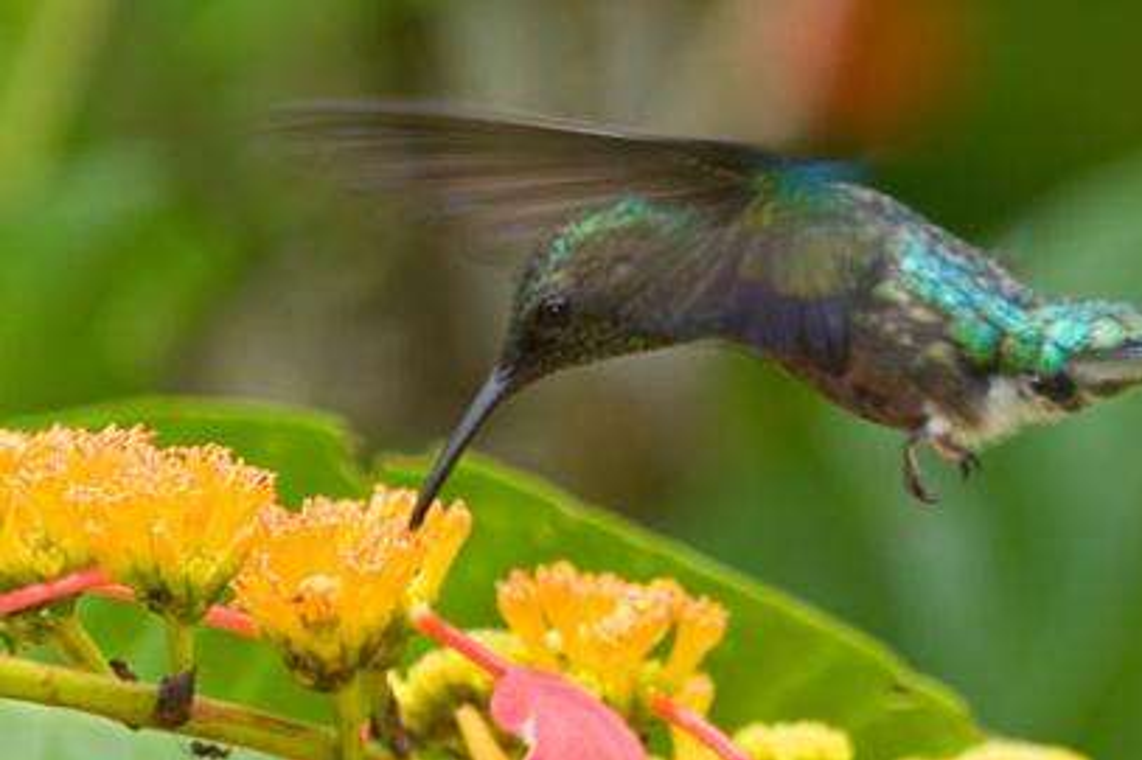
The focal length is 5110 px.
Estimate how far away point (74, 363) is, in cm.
65.3
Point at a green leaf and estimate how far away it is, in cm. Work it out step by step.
Pixel: (756, 635)
Edge pixels: (380, 466), (969, 741)
Span in the image = √((969 - 380)² + (741 - 466)²) = 650 px
Physical span ≈ 5.8 cm
Distance from the camera = focal length · physical span / span in the image = 5110 · 5.8 / 650 = 45.6 cm
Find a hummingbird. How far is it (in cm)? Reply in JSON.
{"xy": [775, 279], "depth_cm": 44.2}
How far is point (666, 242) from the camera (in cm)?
43.4
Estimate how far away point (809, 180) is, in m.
0.449
